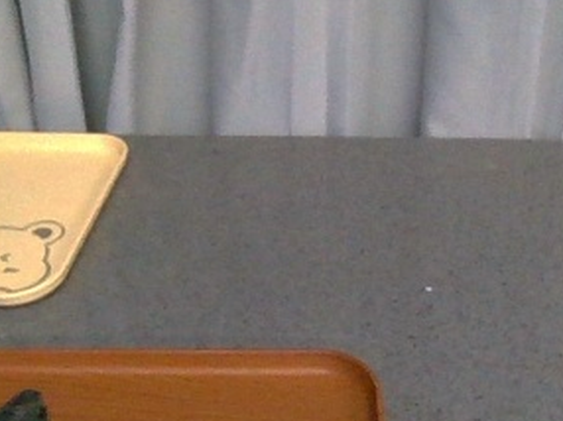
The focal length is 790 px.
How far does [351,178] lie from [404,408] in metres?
0.26

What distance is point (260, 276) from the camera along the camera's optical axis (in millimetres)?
525

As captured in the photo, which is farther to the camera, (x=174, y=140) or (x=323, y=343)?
(x=174, y=140)

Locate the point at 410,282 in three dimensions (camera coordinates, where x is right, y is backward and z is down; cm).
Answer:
(8.5, -51.8, 4.8)

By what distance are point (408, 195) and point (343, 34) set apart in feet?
0.48

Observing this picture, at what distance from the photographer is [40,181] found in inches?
25.23

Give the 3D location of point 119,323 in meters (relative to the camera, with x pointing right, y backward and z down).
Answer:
(-0.101, -0.489, 0.071)

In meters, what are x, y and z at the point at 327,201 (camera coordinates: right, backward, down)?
(0.036, -0.607, -0.007)

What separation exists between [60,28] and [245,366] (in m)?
0.36

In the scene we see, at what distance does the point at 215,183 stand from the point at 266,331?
18.8 cm

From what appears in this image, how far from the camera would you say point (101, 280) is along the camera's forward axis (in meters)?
0.53

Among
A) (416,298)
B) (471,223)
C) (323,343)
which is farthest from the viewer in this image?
(471,223)

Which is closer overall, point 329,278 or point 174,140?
point 329,278

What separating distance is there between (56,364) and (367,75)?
370 millimetres

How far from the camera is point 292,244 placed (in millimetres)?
557

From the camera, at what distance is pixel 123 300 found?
508 mm

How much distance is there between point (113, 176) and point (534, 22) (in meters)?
0.35

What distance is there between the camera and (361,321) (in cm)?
48.3

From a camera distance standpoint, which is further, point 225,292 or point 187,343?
point 225,292

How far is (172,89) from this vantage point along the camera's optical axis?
70.1 cm

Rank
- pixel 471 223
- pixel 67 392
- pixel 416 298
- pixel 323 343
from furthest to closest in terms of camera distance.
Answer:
1. pixel 471 223
2. pixel 416 298
3. pixel 323 343
4. pixel 67 392

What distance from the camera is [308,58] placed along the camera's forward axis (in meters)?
0.65

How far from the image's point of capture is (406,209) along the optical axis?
0.60 m
